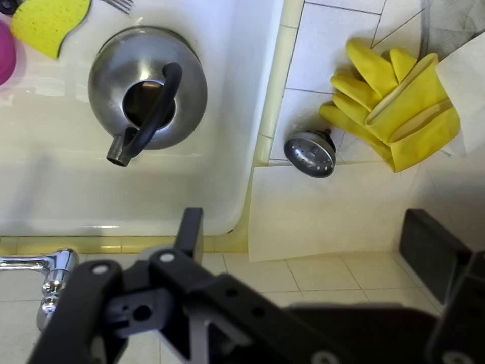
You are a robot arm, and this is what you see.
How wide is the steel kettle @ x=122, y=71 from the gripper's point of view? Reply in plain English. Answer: Side to side, the width of the steel kettle @ x=122, y=71 is about 7.2 inches.
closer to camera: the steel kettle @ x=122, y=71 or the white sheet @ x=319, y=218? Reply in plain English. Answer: Of the steel kettle @ x=122, y=71 and the white sheet @ x=319, y=218, the camera is closer to the steel kettle.
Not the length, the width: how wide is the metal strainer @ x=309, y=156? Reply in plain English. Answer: The estimated width of the metal strainer @ x=309, y=156 is 2.9 inches.
